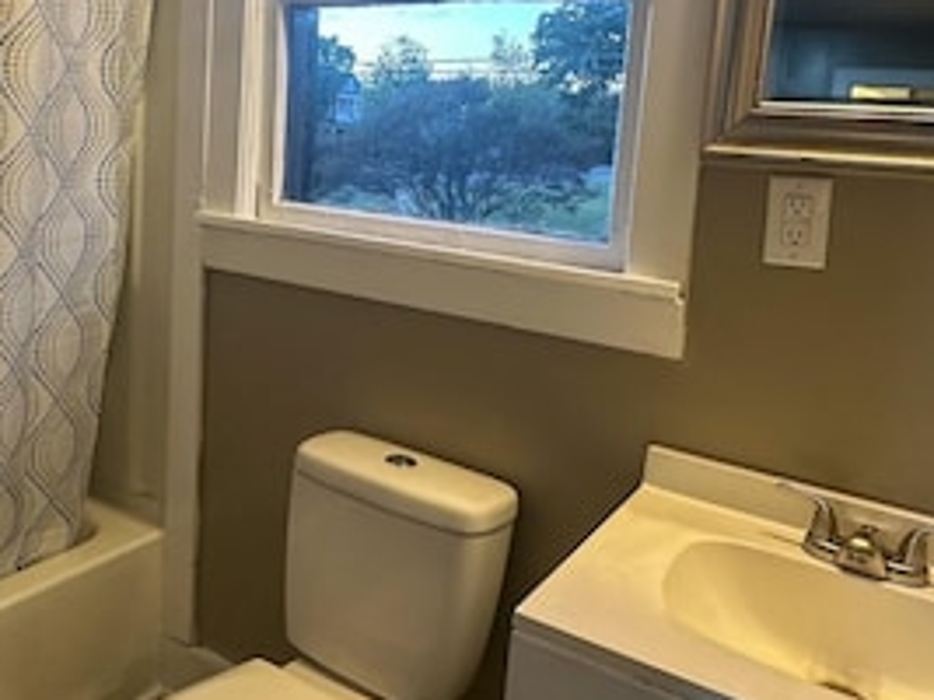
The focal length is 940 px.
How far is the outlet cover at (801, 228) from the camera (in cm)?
126.6
